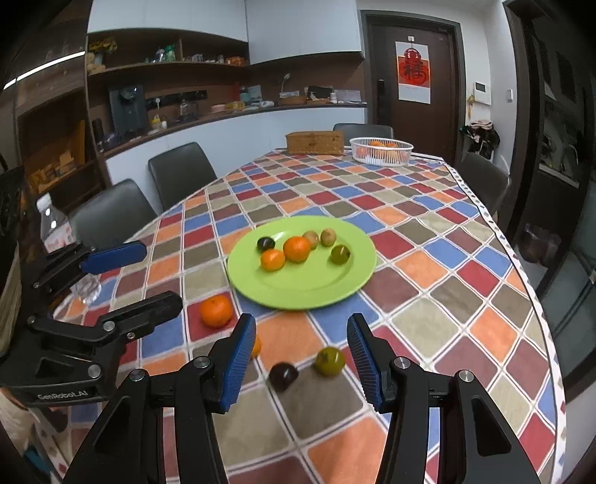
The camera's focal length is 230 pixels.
Question: I'm trying to figure out if the point at (186, 75) or the point at (364, 425) is closer to the camera. Which? Format: JSON
Answer: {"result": "point at (364, 425)"}

Question: How far is the point at (403, 247) from me, looking through this camera (cm)? Format: JSON
Answer: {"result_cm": 36}

Question: Verify: the point at (182, 171) has smaller depth from the camera than the point at (210, 267). Format: JSON
Answer: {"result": false}

Question: So how far is the point at (210, 267) from the point at (182, 171) (cm)? Format: JSON
Answer: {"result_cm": 95}

Question: How far off is the point at (328, 298) from whoever took this picture (cm)? Format: JSON
Answer: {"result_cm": 26}

